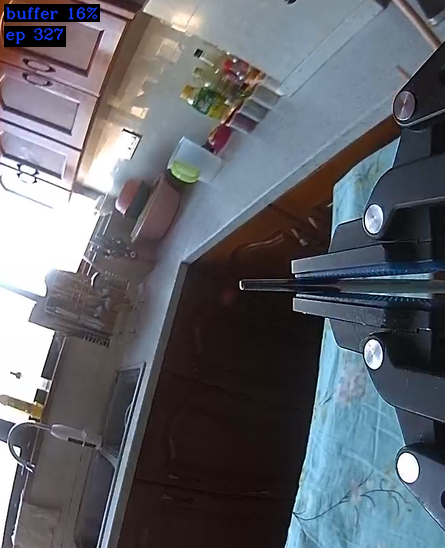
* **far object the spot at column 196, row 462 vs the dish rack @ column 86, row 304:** the dish rack @ column 86, row 304
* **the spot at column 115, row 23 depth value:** 72.9 centimeters
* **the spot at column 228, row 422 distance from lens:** 114.7 centimeters
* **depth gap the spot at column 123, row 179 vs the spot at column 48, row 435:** 49.7 centimeters
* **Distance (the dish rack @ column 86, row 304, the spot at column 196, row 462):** 74.5 centimeters
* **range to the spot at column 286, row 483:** 116.8 centimeters
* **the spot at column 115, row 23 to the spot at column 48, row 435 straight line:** 149.7 centimeters
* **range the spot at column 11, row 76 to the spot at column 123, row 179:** 93.5 centimeters
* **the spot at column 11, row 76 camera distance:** 89.7 centimeters
